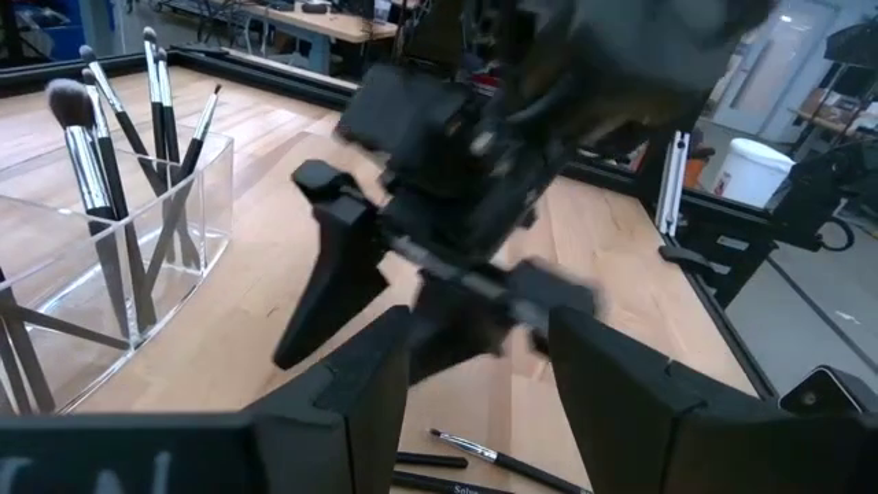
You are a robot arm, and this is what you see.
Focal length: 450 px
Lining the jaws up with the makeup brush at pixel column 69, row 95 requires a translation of 20.9 cm to the left and 5.3 cm up.
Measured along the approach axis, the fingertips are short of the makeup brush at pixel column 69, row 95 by 15.0 cm.
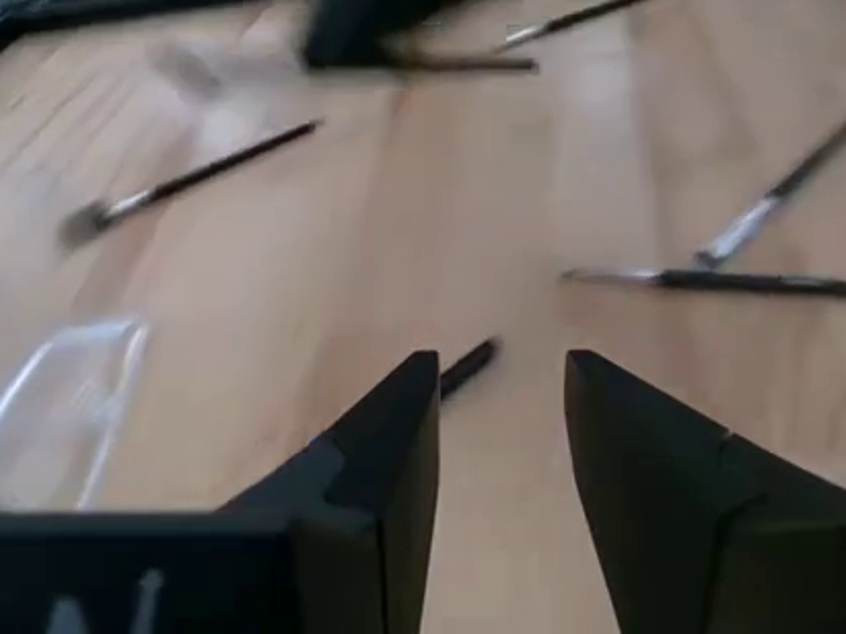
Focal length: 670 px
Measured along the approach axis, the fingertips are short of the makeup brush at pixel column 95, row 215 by 25.4 cm.
